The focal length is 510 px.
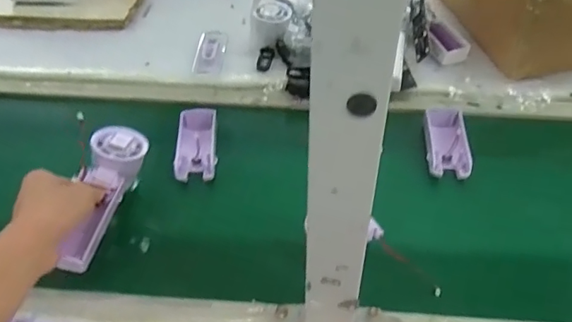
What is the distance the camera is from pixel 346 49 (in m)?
0.24

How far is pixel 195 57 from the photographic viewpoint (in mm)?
749

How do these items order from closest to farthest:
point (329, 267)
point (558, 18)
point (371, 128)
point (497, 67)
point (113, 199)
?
point (371, 128), point (329, 267), point (113, 199), point (558, 18), point (497, 67)

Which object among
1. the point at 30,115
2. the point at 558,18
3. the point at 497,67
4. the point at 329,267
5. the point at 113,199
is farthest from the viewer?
the point at 30,115

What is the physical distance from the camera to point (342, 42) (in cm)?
23.9

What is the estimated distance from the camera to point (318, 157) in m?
0.29

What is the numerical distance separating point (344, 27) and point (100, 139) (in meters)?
0.39

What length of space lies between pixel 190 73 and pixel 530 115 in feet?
1.52

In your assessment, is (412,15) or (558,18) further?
(412,15)

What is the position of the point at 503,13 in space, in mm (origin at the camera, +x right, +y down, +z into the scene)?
(288, -195, 681)

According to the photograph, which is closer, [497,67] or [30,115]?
[497,67]

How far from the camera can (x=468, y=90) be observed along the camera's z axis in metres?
0.70

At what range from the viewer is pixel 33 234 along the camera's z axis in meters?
0.38

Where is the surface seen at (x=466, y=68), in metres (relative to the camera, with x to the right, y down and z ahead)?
(0.254, -0.130, 0.726)

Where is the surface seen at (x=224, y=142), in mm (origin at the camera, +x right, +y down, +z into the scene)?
(-77, -23, 646)

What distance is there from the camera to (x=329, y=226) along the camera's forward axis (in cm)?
33.4

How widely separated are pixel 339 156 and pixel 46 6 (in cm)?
69.9

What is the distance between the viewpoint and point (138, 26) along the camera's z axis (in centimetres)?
80.7

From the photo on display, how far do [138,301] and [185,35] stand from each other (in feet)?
1.42

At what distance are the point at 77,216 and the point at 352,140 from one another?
0.923 ft

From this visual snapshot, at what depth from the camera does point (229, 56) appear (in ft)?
2.42

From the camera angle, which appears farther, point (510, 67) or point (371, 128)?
point (510, 67)

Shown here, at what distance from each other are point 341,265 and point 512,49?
1.552ft
